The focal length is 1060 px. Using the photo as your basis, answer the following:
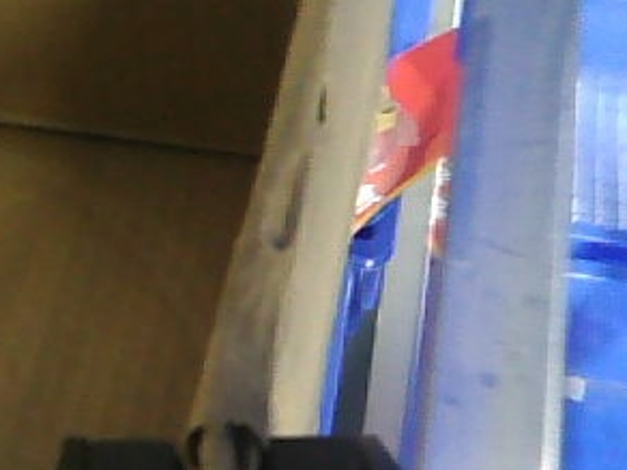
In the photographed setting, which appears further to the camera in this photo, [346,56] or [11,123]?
[11,123]

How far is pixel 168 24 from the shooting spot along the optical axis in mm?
323

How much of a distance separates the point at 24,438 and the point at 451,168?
0.161 meters

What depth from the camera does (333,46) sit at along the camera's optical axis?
15.4 cm

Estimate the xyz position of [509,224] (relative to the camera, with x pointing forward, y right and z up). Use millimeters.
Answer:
(338, 61, 3)

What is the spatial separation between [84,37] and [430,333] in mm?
142

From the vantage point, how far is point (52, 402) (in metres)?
0.305

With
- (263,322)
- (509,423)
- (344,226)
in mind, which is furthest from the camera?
(509,423)

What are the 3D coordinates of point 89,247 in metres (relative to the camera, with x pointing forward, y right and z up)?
(0.338, -0.072, -0.004)

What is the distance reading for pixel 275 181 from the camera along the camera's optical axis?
0.467 ft

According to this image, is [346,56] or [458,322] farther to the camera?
[458,322]

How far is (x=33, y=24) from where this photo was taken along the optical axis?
1.084ft

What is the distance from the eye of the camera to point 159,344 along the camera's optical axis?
0.320 meters

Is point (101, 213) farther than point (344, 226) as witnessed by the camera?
Yes

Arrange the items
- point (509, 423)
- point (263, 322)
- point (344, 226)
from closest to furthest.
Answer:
point (263, 322)
point (344, 226)
point (509, 423)

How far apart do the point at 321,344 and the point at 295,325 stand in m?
0.023

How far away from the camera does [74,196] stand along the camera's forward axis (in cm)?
34.9

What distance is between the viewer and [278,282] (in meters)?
0.132

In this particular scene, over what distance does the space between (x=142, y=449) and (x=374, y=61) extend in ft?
0.298

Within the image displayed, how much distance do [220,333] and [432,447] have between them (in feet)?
0.613

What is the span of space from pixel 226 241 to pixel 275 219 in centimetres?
20.8

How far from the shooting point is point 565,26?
0.385m

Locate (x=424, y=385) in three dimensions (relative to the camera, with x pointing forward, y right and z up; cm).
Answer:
(31.4, 3.2, -4.4)
